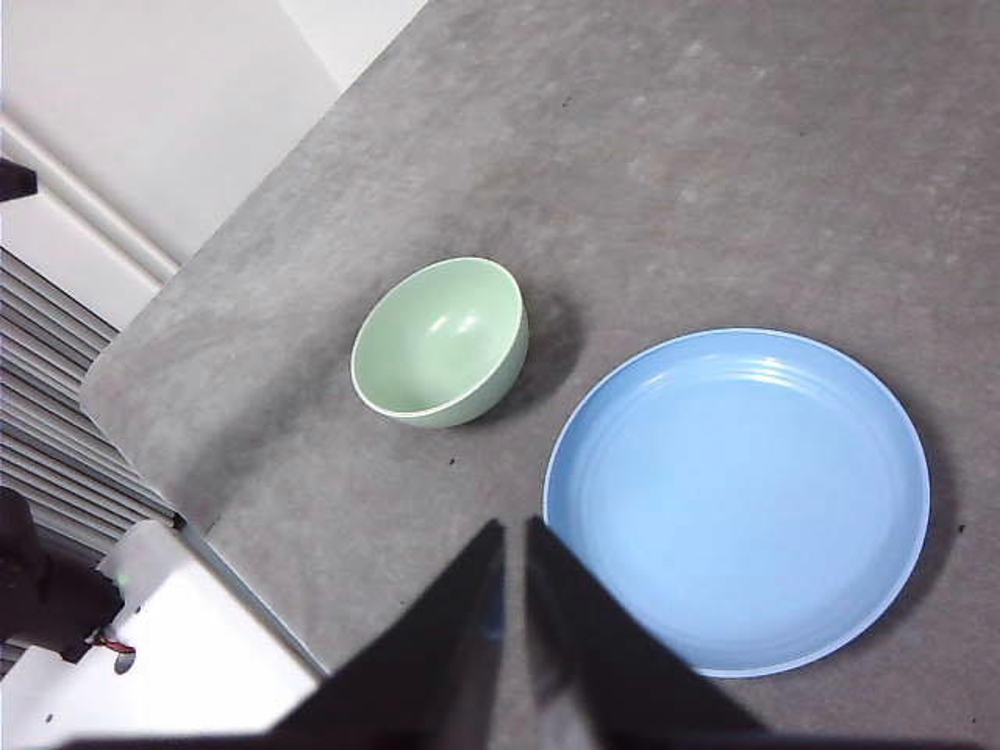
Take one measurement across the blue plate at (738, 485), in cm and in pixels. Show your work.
Actual size ≈ 19.2 cm
Edge pixels: (622, 364), (875, 617)
Size in the image = √((875 - 622)² + (617 - 364)²) = 358 px
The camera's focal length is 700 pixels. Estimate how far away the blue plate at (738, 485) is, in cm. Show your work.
Distance = focal length × actual size / size in the image = 700 × 19.2 / 358 = 37.5 cm
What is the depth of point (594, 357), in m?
0.485
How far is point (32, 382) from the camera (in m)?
1.330
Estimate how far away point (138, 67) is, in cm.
123.0
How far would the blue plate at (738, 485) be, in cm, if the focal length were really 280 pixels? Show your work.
Distance = focal length × actual size / size in the image = 280 × 19.2 / 358 = 15.0 cm
